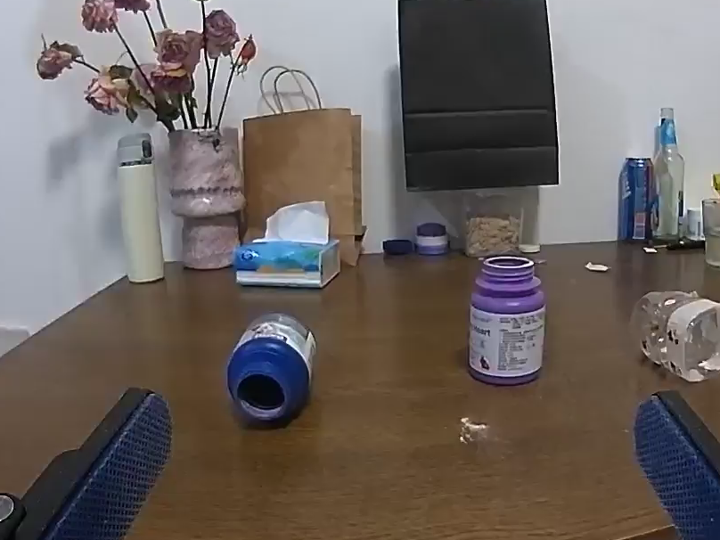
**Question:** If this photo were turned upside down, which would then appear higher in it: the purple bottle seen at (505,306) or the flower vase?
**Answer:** the purple bottle

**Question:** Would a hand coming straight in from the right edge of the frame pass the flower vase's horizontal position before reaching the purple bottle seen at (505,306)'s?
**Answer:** no

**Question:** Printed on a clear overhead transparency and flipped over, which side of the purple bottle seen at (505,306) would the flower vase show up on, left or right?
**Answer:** right

